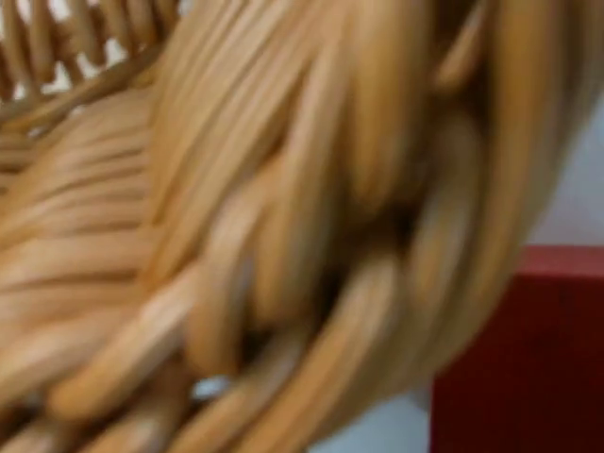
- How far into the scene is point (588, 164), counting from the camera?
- Depth: 15.1 centimeters.
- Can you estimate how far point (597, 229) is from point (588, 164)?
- It's about 1.7 centimeters.
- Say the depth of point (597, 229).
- 15.0 centimeters from the camera.
